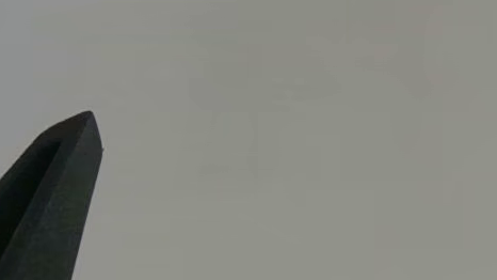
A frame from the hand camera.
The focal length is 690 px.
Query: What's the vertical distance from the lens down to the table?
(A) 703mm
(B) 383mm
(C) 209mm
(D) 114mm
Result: (C) 209mm
